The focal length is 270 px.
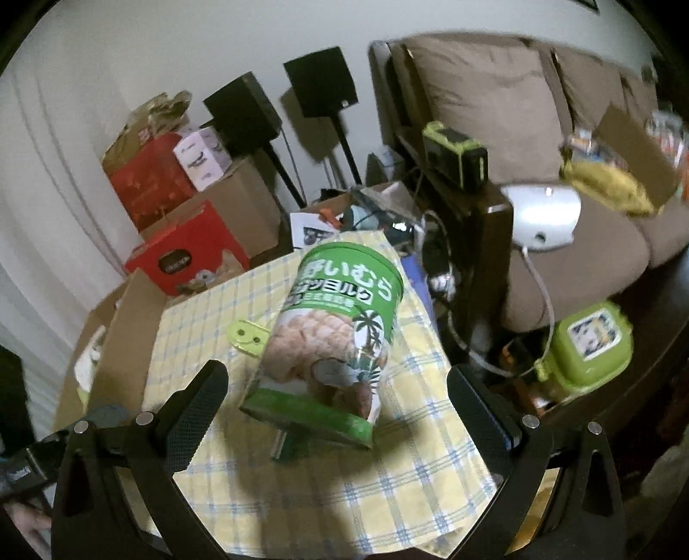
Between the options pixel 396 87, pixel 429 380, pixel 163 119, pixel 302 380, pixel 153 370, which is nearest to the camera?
pixel 302 380

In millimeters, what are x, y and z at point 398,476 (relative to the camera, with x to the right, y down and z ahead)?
(48, 151, 166)

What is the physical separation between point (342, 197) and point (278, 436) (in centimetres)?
67.4

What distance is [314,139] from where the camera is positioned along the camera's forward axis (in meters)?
0.936

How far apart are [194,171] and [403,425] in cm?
76.0

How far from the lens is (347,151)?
870 mm

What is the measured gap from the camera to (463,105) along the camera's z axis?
0.567 m

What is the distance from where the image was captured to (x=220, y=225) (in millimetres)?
652

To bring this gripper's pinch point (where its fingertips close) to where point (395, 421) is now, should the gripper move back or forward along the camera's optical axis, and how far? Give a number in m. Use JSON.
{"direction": "forward", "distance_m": 0.070}

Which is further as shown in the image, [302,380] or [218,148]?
[218,148]

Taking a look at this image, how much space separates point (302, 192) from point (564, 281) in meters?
0.992

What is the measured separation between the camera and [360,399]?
15.0 centimetres

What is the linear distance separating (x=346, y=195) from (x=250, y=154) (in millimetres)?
352

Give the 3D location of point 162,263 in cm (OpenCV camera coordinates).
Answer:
(-49.2, -6.1, 62.4)

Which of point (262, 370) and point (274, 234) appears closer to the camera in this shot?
point (262, 370)

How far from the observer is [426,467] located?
6.43 inches

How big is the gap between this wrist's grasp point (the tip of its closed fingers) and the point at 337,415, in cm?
3.7

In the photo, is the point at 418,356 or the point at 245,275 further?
the point at 245,275

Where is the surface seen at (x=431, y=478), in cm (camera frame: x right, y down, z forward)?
(7.2, 14.9, 15.6)

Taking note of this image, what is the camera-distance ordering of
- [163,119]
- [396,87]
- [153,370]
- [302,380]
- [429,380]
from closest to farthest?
[302,380], [429,380], [153,370], [163,119], [396,87]

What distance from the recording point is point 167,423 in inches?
2.35

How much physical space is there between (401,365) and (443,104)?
736 millimetres

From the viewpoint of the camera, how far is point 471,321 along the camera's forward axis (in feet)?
1.695

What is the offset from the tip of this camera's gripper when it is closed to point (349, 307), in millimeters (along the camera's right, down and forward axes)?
(6, -21, 53)

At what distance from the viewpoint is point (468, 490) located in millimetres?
137

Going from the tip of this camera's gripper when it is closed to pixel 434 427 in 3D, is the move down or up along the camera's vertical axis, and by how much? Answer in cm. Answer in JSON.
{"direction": "down", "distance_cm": 8.0}

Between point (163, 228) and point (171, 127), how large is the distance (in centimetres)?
30.7
